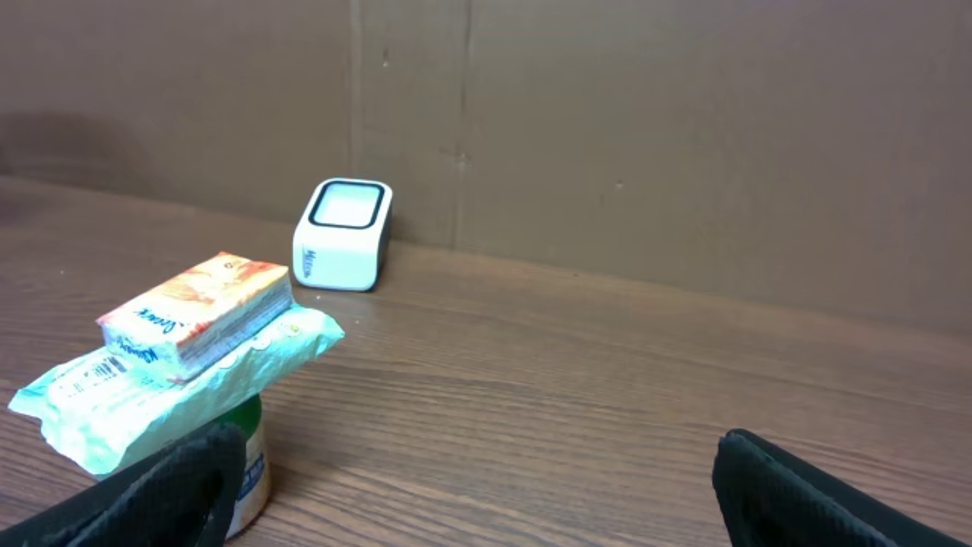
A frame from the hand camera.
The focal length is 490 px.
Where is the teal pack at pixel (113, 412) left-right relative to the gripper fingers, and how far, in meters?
0.155 m left.
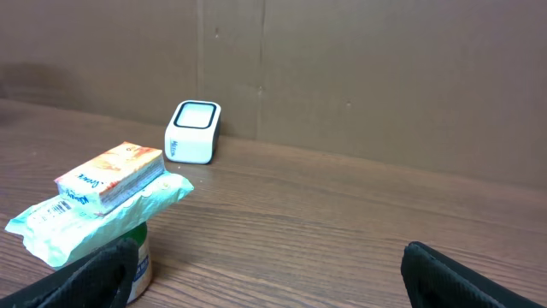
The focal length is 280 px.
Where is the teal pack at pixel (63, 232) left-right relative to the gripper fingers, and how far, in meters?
0.155 m left.
